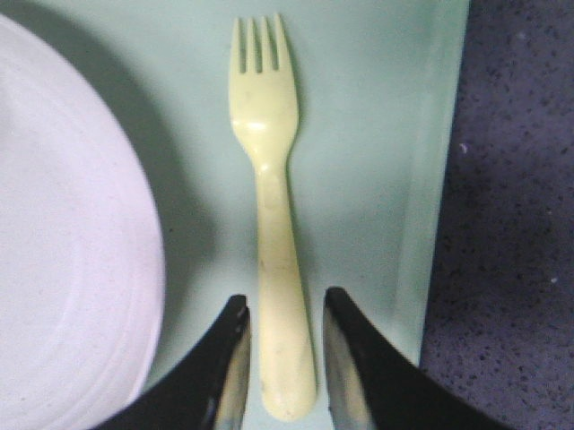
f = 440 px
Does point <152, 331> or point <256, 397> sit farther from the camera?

point <256, 397>

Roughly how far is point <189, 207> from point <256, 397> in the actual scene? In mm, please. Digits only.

83

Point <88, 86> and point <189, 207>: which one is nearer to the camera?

point <88, 86>

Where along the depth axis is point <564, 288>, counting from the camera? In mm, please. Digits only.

176

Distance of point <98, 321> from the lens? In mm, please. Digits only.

177

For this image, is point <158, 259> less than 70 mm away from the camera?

nope

